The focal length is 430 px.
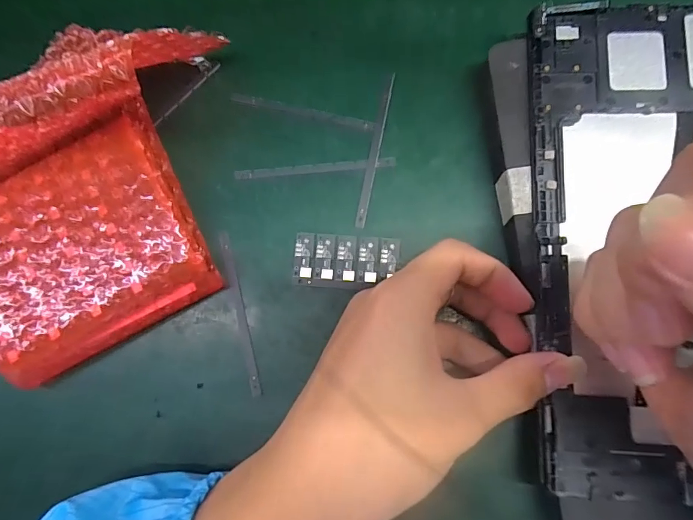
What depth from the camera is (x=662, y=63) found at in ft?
0.71

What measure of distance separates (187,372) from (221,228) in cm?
8.3

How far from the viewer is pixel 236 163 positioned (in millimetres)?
255

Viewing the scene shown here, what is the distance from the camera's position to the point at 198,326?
0.791ft

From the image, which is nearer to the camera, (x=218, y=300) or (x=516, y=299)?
(x=516, y=299)

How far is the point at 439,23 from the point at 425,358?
0.21 metres

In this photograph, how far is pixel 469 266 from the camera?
0.645 feet

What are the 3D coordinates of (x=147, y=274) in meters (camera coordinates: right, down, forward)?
(-0.104, 0.008, 0.223)

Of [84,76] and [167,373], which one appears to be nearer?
[84,76]

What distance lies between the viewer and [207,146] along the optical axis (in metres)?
0.26

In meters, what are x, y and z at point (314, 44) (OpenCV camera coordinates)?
(-0.020, -0.134, 0.265)

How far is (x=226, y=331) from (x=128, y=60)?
0.14 m

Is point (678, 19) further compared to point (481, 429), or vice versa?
point (678, 19)

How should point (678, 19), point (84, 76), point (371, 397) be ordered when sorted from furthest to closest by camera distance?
1. point (678, 19)
2. point (84, 76)
3. point (371, 397)

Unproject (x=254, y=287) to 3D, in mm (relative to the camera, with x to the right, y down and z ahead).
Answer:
(-52, 16, 242)

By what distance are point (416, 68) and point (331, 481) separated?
224 millimetres

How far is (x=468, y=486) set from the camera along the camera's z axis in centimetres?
22.7

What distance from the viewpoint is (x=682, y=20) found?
21.9 centimetres

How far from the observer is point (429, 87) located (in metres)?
0.25

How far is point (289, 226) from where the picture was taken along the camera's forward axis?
9.73 inches

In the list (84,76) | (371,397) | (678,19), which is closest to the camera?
(371,397)

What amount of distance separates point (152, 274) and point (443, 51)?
8.28 inches

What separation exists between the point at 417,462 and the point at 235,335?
0.12 meters
